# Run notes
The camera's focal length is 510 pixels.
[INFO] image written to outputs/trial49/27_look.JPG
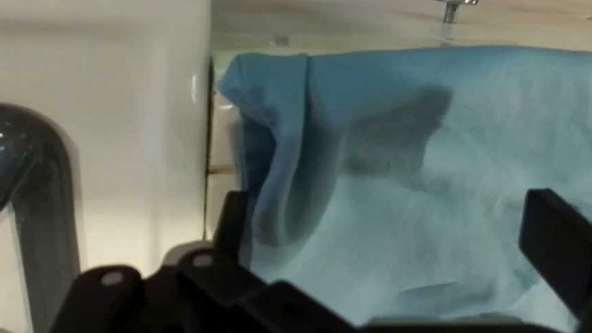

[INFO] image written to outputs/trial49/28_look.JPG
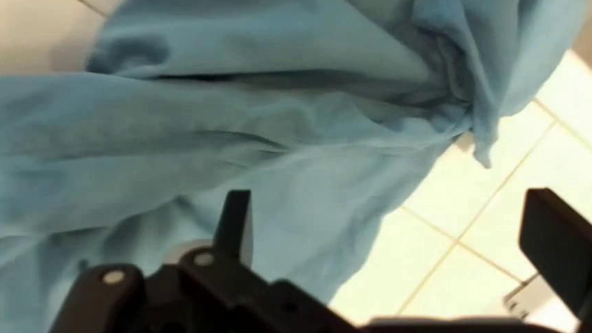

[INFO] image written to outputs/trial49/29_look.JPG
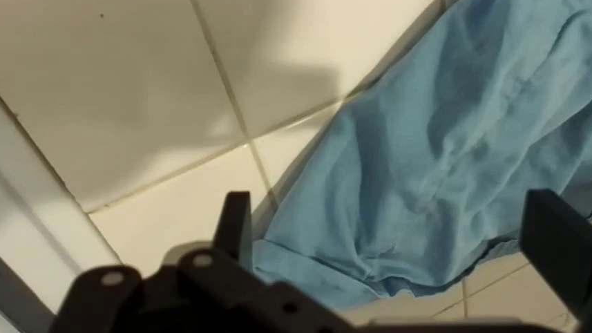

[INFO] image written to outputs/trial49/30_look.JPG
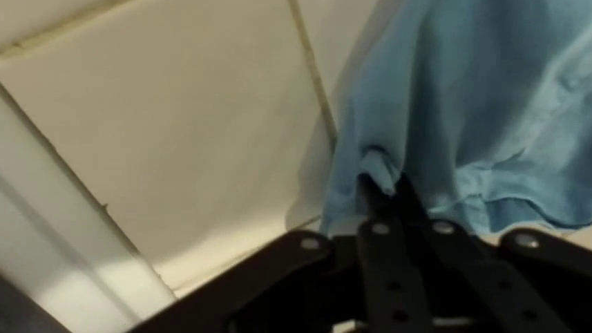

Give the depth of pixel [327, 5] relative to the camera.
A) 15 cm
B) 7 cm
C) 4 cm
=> A)
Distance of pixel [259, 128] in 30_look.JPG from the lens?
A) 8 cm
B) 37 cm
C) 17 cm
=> C)
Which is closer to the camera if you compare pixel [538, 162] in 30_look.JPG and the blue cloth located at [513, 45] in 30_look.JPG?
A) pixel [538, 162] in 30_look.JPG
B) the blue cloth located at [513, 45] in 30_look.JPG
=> B)
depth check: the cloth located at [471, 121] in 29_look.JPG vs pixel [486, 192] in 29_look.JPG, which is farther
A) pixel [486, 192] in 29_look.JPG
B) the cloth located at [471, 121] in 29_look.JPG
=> A)
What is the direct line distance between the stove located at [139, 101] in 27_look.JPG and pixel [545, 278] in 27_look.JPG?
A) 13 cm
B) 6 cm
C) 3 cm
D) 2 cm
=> A)
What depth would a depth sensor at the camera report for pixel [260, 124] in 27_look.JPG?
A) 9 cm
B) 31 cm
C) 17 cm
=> C)
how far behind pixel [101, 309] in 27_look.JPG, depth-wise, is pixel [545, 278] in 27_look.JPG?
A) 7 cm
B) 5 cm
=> B)
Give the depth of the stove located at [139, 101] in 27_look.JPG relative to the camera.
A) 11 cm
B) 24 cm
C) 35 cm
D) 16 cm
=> D)
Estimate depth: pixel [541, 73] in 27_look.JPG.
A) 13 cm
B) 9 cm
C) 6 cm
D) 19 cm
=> D)
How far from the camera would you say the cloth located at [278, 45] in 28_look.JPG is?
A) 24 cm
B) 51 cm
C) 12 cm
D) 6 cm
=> A)
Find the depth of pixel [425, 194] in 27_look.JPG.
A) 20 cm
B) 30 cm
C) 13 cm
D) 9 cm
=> A)
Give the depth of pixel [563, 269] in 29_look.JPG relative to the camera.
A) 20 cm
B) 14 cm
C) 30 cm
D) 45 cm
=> B)
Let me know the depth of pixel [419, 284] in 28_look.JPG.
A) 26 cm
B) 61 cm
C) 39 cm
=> C)
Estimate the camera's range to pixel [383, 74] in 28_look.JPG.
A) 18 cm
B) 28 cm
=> B)
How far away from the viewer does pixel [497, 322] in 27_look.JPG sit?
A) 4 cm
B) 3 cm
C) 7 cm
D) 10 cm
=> D)
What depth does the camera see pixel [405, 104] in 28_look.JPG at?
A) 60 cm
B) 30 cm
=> B)
